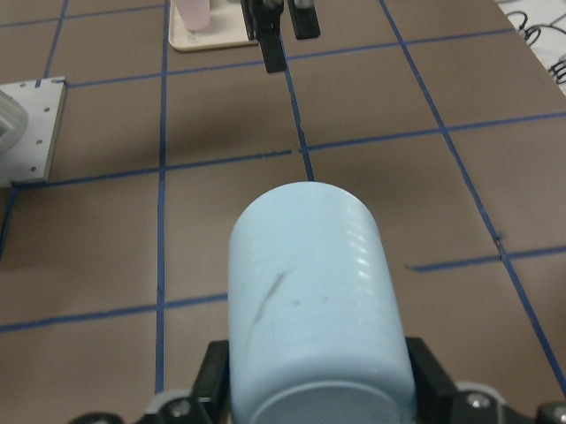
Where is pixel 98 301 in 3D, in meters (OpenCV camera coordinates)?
(-0.255, 0.123, 0.563)

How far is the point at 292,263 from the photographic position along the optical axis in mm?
159

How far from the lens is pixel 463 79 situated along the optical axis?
2.489ft

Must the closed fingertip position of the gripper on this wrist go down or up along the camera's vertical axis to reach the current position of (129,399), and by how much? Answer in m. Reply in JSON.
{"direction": "down", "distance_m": 0.170}

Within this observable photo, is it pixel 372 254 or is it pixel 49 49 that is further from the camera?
pixel 49 49

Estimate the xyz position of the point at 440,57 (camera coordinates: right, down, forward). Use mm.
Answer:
(301, -298, 793)

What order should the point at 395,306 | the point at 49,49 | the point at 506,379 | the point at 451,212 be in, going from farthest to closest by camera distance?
the point at 49,49 → the point at 451,212 → the point at 506,379 → the point at 395,306

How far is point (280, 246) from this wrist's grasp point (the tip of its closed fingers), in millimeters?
46

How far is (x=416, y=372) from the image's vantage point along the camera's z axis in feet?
0.445

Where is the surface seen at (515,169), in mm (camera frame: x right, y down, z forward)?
(363, -68, 648)

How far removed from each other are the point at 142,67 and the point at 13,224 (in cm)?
38.3

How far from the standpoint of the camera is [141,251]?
601 millimetres

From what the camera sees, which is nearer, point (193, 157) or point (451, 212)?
point (451, 212)

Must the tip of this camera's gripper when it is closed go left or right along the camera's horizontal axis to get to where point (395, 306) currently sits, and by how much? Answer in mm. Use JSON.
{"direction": "right", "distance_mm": 32}

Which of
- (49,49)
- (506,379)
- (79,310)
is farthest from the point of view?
(49,49)

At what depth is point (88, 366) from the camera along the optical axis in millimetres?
518

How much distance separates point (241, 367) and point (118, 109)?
725 mm

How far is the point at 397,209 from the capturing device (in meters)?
0.619

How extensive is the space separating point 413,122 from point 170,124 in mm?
426

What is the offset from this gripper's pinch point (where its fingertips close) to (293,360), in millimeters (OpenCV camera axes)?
(-9, -11, -31)

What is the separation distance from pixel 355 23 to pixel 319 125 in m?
0.301

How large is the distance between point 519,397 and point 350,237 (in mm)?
448

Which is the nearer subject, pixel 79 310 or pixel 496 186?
pixel 79 310

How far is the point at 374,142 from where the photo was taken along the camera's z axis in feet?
2.261

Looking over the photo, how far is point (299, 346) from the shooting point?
0.131 metres

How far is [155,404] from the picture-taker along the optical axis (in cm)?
11.0

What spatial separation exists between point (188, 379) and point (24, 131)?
532mm
